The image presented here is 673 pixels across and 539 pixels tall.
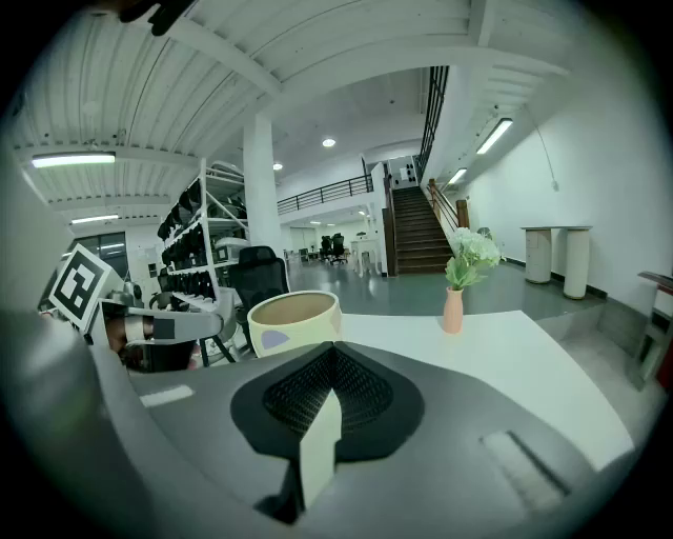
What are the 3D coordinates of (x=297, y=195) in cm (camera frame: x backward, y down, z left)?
(-640.1, -296.6, 160.9)

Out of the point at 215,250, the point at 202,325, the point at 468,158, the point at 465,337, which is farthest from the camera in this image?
the point at 468,158

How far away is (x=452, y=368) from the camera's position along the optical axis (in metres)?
0.257

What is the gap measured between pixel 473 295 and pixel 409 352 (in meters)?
1.871

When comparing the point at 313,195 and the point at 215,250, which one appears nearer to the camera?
the point at 215,250

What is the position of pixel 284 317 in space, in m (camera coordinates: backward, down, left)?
(-0.362, 0.127, 0.121)

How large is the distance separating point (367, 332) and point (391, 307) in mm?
1371

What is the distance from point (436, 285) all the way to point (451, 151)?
270.8 cm

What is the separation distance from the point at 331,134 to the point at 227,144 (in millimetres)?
4107

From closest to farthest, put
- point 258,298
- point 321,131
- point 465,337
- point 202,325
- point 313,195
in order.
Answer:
point 202,325
point 465,337
point 258,298
point 321,131
point 313,195

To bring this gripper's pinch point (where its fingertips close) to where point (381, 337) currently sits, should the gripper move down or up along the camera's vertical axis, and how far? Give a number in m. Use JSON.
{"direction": "down", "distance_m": 0.161}

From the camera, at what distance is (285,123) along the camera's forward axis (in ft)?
11.732

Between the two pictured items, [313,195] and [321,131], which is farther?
[313,195]

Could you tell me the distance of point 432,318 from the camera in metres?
0.473

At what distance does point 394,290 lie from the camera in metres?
2.196

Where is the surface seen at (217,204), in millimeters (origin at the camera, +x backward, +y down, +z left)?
(-1213, -548, 1077)

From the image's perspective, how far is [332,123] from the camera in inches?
156.85

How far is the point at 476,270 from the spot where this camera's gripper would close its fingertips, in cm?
39.9

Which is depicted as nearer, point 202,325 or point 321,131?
point 202,325

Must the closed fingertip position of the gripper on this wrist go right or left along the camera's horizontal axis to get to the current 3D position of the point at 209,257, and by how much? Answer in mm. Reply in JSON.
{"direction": "left", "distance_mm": 1064}

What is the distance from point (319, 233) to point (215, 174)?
521.0 cm

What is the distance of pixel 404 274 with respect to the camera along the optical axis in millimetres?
2838

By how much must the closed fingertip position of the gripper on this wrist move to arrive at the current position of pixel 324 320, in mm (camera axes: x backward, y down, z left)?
(-131, 34, 9)

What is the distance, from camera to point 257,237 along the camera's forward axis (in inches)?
56.48

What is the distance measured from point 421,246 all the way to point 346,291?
187.0cm

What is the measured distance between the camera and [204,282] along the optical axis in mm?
1198

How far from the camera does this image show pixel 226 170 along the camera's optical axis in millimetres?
1292
